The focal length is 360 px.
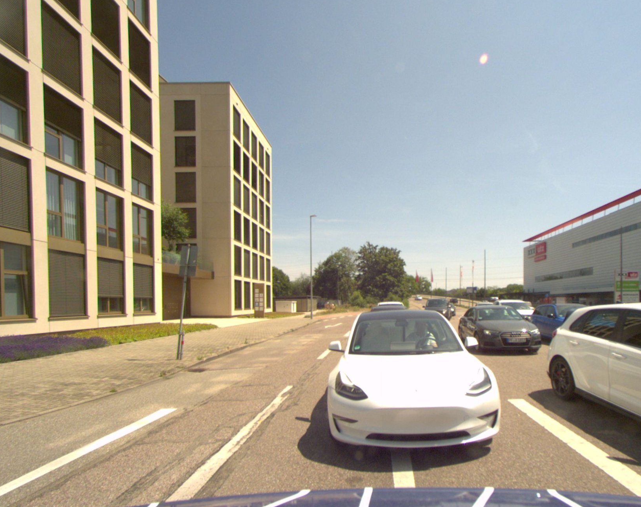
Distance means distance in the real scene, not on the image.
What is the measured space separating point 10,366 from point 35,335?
6.33 meters

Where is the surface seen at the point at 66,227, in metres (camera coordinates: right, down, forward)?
(-11.63, -0.97, 19.03)

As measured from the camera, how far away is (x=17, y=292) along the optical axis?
16435mm

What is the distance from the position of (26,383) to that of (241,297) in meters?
30.5

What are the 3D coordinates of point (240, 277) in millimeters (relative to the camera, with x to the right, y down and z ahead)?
(-7932, 2732, 38766)

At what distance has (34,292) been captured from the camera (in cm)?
1642

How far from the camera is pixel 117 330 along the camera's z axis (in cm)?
1913

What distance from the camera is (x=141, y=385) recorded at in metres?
8.73

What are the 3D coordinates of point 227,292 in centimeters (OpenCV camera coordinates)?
(-878, 409, 3662)

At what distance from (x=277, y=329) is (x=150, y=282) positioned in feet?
27.3

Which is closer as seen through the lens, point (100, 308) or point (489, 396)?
point (489, 396)

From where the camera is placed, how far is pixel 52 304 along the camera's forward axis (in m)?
17.3

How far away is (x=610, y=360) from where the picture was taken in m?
3.62

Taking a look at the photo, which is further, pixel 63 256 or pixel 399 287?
pixel 399 287

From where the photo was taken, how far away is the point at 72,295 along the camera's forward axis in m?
18.4

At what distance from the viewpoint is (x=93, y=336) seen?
16.7 meters

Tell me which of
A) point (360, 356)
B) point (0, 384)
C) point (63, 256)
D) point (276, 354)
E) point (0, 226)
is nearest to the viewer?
point (360, 356)

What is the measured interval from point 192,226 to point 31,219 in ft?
70.3

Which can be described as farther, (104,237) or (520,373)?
(104,237)

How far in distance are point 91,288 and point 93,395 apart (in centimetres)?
1327

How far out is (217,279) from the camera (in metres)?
36.9

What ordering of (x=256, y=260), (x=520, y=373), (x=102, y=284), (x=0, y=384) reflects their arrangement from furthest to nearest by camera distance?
(x=256, y=260)
(x=102, y=284)
(x=0, y=384)
(x=520, y=373)

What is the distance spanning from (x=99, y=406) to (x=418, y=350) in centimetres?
610
